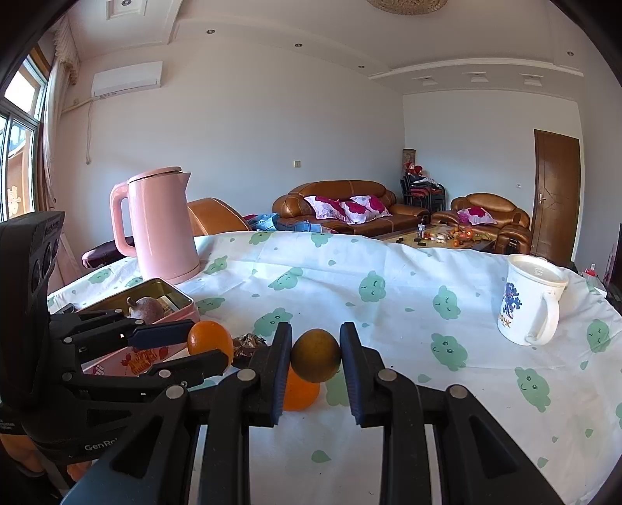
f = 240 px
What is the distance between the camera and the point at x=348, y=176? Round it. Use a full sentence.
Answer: The estimated depth of the point at x=348, y=176 from the camera is 3.44 m.
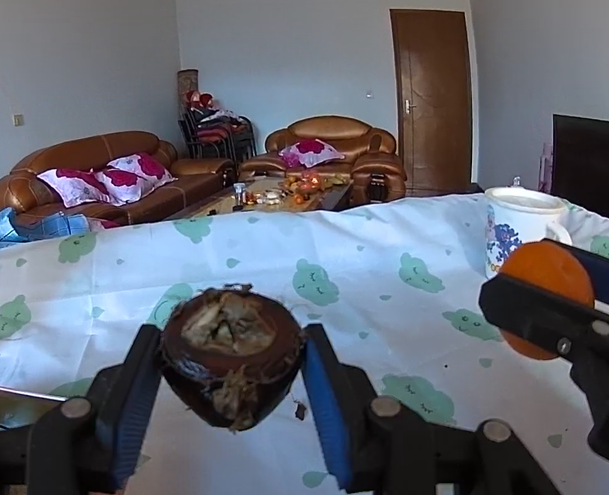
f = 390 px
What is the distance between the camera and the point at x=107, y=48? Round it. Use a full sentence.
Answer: The estimated depth of the point at x=107, y=48 from the camera is 2.98 m.
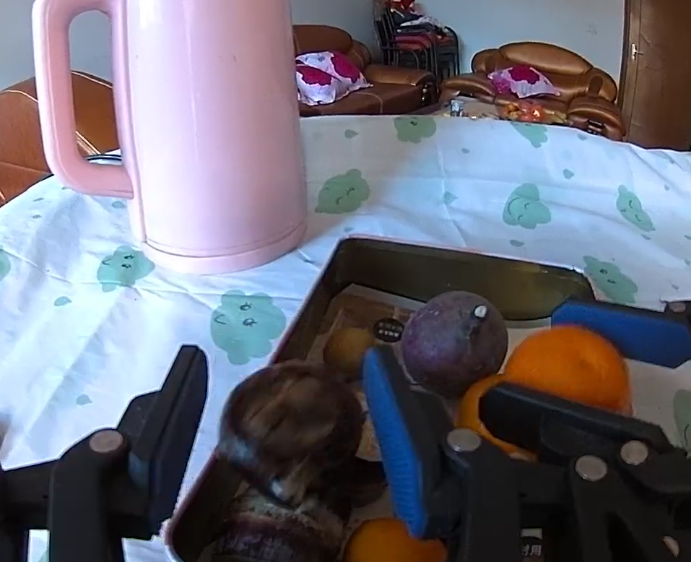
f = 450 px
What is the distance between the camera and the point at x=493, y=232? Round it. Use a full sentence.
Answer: The estimated depth of the point at x=493, y=232 from the camera is 0.36 m.
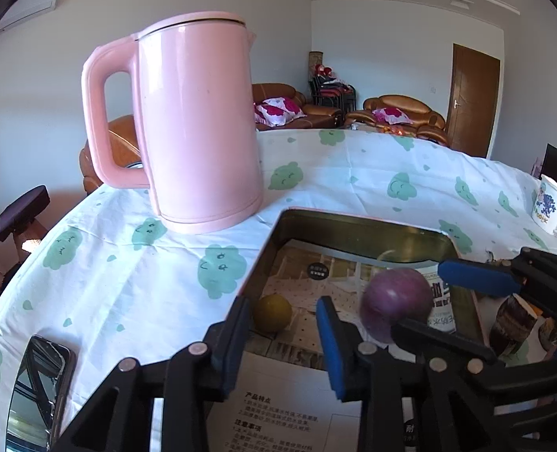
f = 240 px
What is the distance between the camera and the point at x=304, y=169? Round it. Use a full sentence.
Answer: The estimated depth of the point at x=304, y=169 from the camera is 0.35 m.
